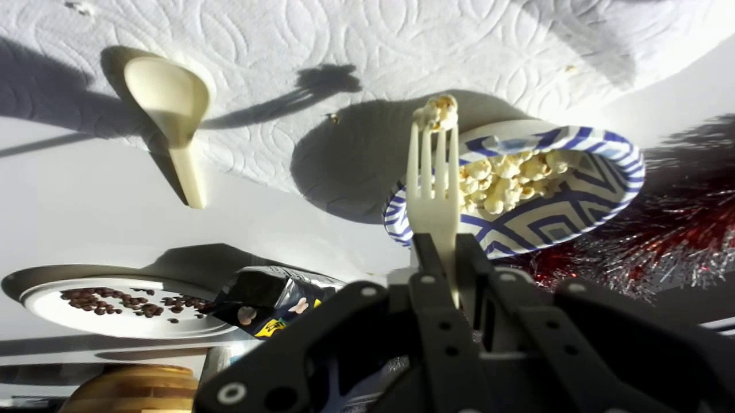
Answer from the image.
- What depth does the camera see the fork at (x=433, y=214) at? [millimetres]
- approx. 176 millimetres
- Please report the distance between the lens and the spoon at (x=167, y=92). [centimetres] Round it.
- approx. 20 centimetres
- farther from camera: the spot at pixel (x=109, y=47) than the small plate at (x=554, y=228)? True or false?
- false
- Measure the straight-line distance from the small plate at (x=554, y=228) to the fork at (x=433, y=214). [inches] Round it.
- approx. 6 inches
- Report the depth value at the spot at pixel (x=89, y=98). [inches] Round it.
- approx. 8 inches
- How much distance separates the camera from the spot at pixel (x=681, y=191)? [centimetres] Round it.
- approx. 30 centimetres
